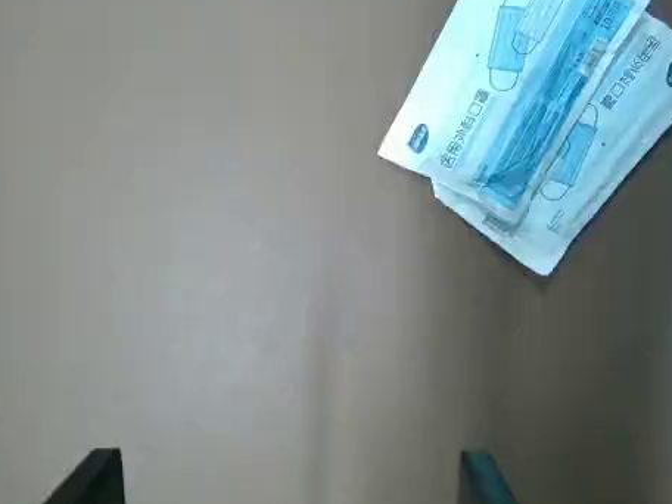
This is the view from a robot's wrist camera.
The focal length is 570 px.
the surface at (609, 124) distance from viewpoint - 54 centimetres.
the surface at (544, 451) range from camera - 60 centimetres.
the surface at (520, 184) distance from viewpoint - 54 centimetres.
the surface at (544, 6) depth value - 52 centimetres.
range to the surface at (563, 177) - 54 centimetres.
the surface at (572, 59) range from camera - 52 centimetres.
